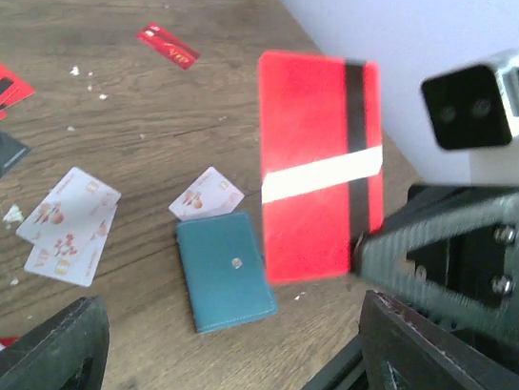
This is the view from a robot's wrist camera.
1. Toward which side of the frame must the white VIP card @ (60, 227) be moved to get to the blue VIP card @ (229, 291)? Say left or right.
right
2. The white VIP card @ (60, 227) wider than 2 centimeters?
yes
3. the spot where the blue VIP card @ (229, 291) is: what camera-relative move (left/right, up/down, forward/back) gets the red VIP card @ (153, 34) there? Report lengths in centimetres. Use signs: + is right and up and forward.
11.1, -31.0, -19.5
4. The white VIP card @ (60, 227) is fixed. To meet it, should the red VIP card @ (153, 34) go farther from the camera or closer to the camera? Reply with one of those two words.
closer
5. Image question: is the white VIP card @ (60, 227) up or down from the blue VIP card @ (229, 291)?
up
